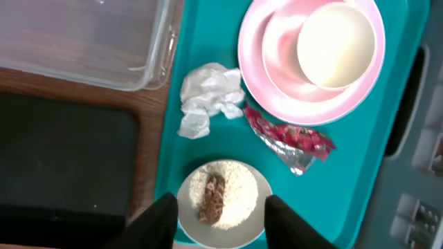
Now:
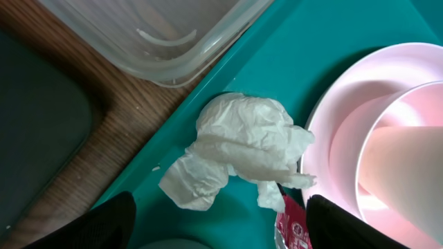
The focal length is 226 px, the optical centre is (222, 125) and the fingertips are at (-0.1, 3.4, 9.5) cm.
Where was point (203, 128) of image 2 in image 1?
[182, 97]
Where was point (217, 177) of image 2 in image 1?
[203, 117]
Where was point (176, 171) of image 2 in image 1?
[184, 124]
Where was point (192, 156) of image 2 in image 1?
[188, 114]
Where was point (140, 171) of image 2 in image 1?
[170, 137]
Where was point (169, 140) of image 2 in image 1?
[173, 112]
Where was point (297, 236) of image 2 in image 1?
[261, 124]
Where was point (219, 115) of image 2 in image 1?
[186, 87]
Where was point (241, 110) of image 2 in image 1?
[193, 78]
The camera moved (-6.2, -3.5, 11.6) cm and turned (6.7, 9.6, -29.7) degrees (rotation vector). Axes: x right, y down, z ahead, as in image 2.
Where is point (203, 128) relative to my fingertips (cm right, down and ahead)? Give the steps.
Match in image 1: (182, 97)
Lens distortion: small
Corrected for the turn = (182, 97) rotated by (-6.7, -9.6, 29.7) degrees = (157, 96)
Disparity in x = 157 - 203 = -46 px
Pixels from centre = 157 - 222 = -65 px
Depth = (focal length * move right - pixels from centre * move ahead) / disparity = (226 * (-6.2) - (-65) * 11.6) / (-46) = (-1401.2 - (-754)) / (-46) = -647.2 / (-46) = 14.1 cm
Right of the camera = (x - centre x) * depth / focal length = (203 - 222) * 14.1 / 226 = -1.2 cm
Down from the camera = (y - centre y) * depth / focal length = (128 - 125) * 14.1 / 226 = 0.2 cm
From the fingertips = (right, down, depth) - fingertips = (-1.2, 0.2, 14.1) - (-0.1, 3.4, 9.5) = (-1.1, -3.2, 4.6) cm
Would the fingertips close on that exact spot? no
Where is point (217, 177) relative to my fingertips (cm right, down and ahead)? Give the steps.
Match in image 1: (203, 117)
Lens distortion: small
Corrected for the turn = (203, 117) rotated by (-6.7, -9.6, 29.7) degrees = (166, 124)
Disparity in y = 124 - 177 = -53 px
Pixels from centre = 124 - 125 = -1 px
Depth = (focal length * move down - pixels from centre * move ahead) / disparity = (226 * (-3.5) - (-1) * 11.6) / (-53) = (-791 - (-11.6)) / (-53) = -779.4 / (-53) = 14.7 cm
Right of the camera = (x - centre x) * depth / focal length = (217 - 222) * 14.7 / 226 = -0.3 cm
Down from the camera = (y - centre y) * depth / focal length = (177 - 125) * 14.7 / 226 = 3.4 cm
From the fingertips = (right, down, depth) - fingertips = (-0.3, 3.4, 14.7) - (-0.1, 3.4, 9.5) = (-0.2, 0.0, 5.2) cm
Would the fingertips close on that exact spot? no
